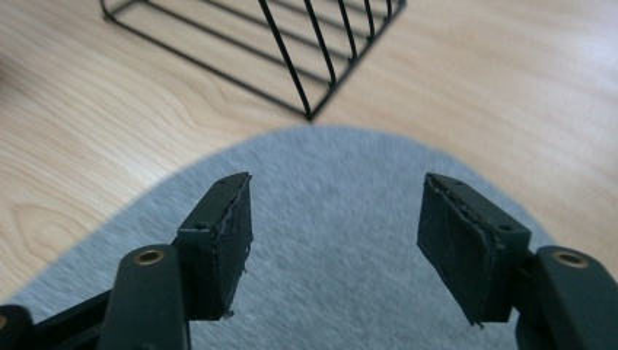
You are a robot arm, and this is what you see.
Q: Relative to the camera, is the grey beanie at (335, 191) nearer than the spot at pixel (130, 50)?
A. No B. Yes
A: B
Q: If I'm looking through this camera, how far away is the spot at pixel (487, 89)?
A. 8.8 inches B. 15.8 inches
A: A
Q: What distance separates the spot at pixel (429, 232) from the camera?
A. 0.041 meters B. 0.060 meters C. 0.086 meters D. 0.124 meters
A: C
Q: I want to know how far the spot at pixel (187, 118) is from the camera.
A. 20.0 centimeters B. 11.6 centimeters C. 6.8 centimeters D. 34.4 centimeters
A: A
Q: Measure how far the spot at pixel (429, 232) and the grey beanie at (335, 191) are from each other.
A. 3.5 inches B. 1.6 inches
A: A
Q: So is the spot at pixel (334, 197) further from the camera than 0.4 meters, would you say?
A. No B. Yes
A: A
